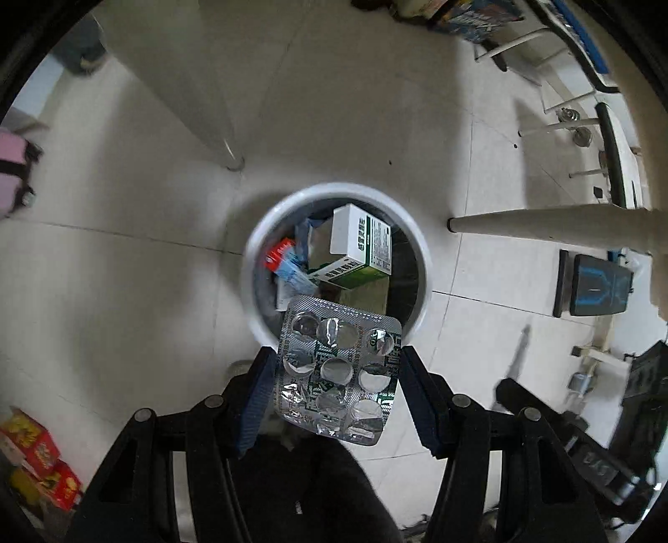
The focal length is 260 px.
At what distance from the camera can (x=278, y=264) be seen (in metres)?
0.350

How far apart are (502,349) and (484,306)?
22.2 cm

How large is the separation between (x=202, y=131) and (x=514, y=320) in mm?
1003

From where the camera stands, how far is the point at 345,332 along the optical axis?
11.2 centimetres

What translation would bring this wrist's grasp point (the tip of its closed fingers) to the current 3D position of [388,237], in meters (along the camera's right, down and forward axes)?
(0.067, -0.097, 0.197)

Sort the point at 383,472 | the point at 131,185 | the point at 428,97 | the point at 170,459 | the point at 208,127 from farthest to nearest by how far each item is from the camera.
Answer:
the point at 383,472 → the point at 428,97 → the point at 131,185 → the point at 208,127 → the point at 170,459

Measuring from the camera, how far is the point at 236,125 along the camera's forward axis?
464mm

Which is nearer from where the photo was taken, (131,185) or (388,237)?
(388,237)

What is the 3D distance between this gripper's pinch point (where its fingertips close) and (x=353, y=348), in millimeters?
22

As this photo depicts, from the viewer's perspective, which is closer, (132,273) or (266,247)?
(266,247)

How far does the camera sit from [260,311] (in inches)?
12.23

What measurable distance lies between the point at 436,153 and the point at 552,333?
97.3 cm

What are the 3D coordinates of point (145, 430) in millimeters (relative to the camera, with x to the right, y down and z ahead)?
(-58, 44, 52)

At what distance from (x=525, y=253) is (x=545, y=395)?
2.956 ft

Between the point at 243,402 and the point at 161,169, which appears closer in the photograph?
the point at 243,402

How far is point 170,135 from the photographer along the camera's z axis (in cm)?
42.5

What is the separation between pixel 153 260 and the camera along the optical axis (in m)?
0.465

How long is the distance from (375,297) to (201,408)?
30.0cm

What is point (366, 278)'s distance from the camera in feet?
1.098

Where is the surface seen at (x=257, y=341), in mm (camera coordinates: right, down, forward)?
(-182, 128, 553)

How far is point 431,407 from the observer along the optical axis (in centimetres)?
7.3

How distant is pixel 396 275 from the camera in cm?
37.8

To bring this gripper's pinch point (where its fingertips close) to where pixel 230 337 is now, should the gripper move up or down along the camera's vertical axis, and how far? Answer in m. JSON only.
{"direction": "down", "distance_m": 0.083}

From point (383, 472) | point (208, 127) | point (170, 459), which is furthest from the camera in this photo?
point (383, 472)

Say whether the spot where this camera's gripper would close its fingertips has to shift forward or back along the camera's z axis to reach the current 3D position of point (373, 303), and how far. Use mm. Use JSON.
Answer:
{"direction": "forward", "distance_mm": 220}

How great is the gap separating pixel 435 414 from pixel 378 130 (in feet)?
2.081

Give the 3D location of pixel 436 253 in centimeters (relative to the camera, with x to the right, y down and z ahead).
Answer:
(25.6, -8.2, 62.5)
